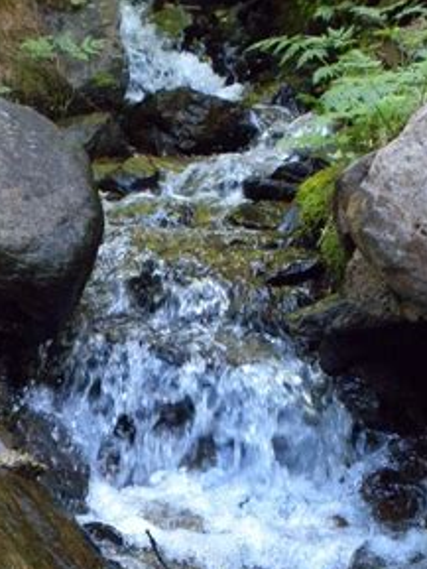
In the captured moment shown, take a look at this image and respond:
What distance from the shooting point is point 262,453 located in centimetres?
570

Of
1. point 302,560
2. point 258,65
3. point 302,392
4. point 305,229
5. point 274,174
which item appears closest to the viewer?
point 302,560

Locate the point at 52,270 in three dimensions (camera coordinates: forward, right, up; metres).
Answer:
(5.58, -0.99, 0.08)

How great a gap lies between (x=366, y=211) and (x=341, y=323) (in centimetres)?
108

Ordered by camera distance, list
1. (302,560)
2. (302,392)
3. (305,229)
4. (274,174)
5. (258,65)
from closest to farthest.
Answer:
(302,560) < (302,392) < (305,229) < (274,174) < (258,65)

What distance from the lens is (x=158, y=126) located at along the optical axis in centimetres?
975

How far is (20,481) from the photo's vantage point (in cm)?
433

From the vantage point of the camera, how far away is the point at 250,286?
6556 millimetres

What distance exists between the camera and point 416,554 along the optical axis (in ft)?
15.7

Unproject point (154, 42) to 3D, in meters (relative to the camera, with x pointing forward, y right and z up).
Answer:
(11.08, -0.70, 2.84)

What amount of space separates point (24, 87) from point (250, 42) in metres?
3.42

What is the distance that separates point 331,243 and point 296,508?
1.86 m

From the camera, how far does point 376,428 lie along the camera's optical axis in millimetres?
5697

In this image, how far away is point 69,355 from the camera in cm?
614

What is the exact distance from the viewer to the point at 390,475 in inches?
214

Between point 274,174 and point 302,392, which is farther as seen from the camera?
point 274,174

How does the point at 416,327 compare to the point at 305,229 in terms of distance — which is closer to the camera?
the point at 416,327

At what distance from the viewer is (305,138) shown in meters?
6.79

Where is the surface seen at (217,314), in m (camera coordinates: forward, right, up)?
(6.45, 0.03, -0.21)

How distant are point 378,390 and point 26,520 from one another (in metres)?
2.56

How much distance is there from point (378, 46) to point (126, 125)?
2680mm

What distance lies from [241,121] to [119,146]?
144cm

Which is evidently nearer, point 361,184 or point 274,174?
point 361,184
